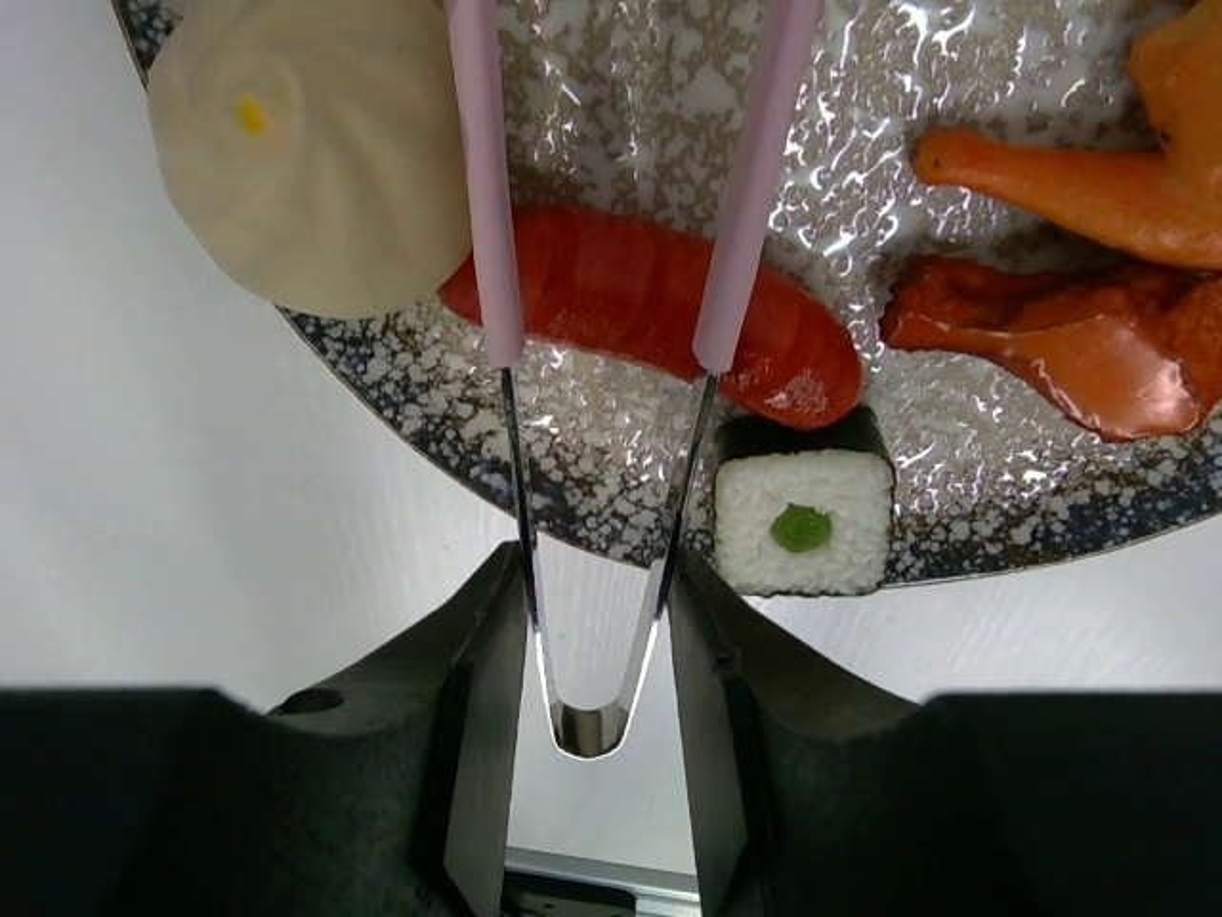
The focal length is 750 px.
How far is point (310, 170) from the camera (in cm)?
11.2
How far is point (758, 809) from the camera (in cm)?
7.0
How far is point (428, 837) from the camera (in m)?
0.07
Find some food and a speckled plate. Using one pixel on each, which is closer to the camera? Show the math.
Food: pixel (804, 497), depth ≈ 17.2 cm
Speckled plate: pixel (625, 90), depth ≈ 14.1 cm
Compare the depths: 14.1 < 17.2
Closer to the camera: speckled plate
